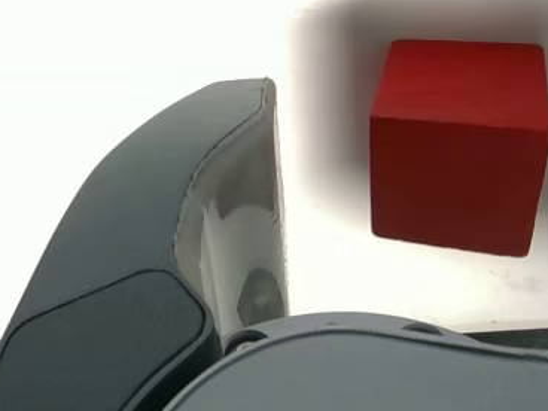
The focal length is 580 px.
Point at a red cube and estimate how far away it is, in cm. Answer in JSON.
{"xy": [459, 122], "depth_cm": 13.0}
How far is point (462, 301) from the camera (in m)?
0.221
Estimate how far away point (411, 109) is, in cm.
13.7
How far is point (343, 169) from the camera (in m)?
0.200
